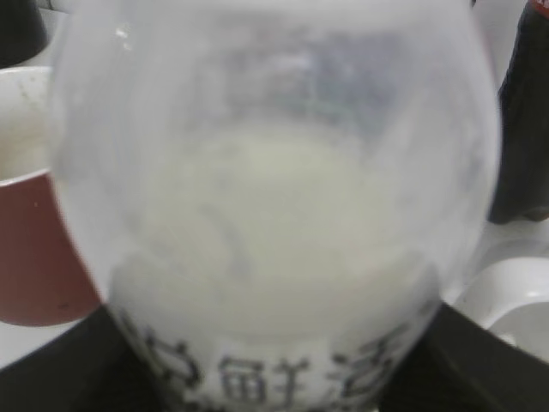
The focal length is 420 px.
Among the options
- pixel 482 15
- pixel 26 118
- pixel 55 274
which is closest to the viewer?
pixel 55 274

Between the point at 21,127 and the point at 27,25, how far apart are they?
20.8cm

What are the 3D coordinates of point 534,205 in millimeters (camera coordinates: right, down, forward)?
(138, 8, 227)

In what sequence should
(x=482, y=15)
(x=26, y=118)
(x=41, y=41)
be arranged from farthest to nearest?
(x=41, y=41)
(x=482, y=15)
(x=26, y=118)

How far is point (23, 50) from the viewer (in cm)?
34.7

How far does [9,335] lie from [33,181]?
0.086m

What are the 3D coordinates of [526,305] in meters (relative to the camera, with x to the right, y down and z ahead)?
(0.075, 0.034, 0.127)

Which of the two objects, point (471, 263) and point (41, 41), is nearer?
point (471, 263)

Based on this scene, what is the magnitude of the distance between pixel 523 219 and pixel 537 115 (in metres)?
0.070

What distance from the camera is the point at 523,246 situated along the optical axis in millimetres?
233

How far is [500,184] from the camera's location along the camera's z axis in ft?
0.743

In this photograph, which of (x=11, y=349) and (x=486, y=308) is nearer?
(x=486, y=308)

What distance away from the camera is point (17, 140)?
0.192 m

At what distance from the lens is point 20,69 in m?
0.178

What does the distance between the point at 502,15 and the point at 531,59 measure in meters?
0.133

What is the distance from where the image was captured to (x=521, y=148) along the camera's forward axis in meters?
0.212

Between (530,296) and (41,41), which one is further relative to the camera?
(41,41)

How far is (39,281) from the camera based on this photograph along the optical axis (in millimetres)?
156

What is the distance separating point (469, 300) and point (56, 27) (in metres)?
0.425

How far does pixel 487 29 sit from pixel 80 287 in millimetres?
312

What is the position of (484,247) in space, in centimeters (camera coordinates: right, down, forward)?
(11.3, 3.1, 23.0)

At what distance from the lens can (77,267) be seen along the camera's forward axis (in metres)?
0.160

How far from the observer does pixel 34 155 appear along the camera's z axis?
0.652 ft
